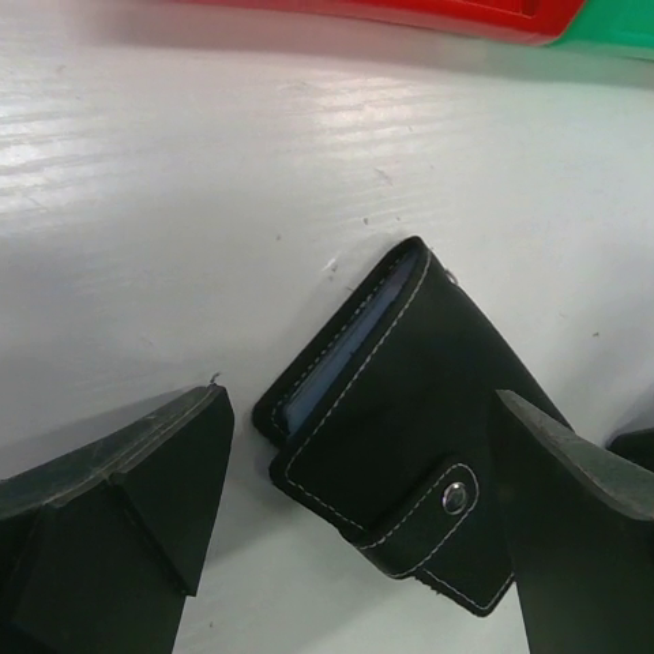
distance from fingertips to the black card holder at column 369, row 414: 0.5 in
